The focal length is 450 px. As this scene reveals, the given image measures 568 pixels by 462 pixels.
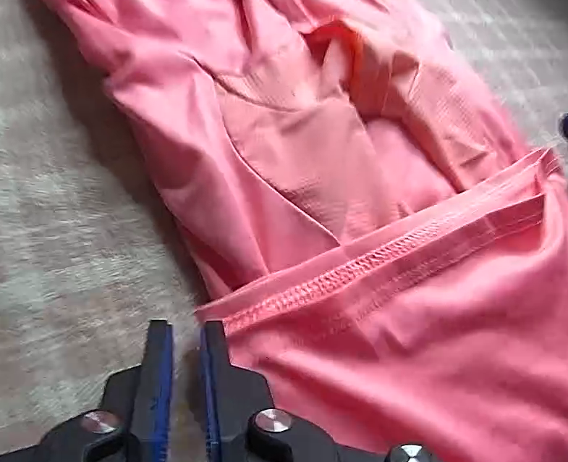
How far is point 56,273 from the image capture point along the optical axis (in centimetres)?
14.0

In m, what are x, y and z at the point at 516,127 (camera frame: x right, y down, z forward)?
(0.155, -0.063, 0.257)

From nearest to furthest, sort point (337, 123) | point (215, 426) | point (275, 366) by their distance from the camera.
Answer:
point (215, 426), point (275, 366), point (337, 123)

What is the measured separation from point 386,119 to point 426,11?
4.90 inches

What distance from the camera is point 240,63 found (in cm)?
19.0

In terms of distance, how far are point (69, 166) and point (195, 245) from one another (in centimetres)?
5.9

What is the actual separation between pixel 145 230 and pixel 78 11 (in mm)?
113

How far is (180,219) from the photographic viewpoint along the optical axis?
6.22 inches

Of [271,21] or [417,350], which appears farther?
[271,21]

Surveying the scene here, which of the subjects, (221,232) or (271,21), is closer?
(221,232)

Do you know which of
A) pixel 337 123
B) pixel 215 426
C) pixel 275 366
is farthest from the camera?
pixel 337 123

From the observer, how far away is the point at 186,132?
0.158 m

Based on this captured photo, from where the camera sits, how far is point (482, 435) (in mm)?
151

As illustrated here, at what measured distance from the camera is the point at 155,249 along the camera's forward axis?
6.13 inches

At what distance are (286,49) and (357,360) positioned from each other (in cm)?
13.9

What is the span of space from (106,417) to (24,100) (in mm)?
149

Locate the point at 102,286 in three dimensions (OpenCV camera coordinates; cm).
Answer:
(-6.2, 2.0, 14.4)

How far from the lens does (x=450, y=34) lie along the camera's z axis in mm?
277

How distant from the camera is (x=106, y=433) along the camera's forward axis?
0.229ft

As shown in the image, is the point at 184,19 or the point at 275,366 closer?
the point at 275,366

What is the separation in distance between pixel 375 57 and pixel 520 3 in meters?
0.297

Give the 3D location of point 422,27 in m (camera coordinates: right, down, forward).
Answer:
(0.093, -0.124, 0.251)

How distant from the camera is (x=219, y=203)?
0.154 m
